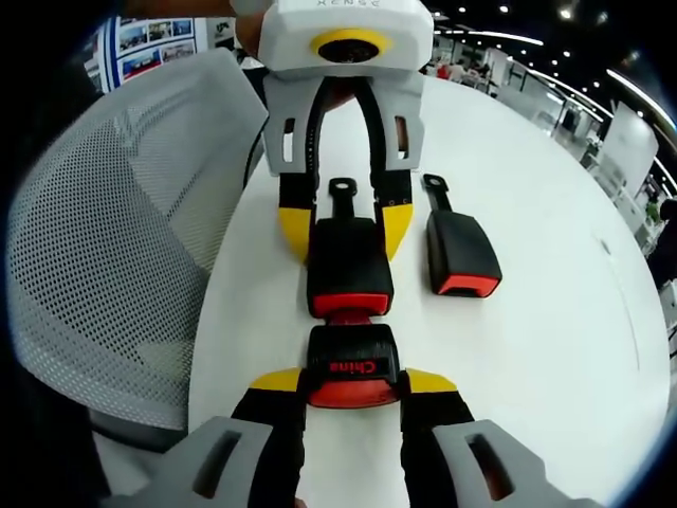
I want to know how far the surface at (514,346) is from the camera. 13.8 cm.
which is deeper the surface at (378,366) or the surface at (452,316) The surface at (452,316).
What's the z-distance of the surface at (476,347) from the camera? 14.0 cm.
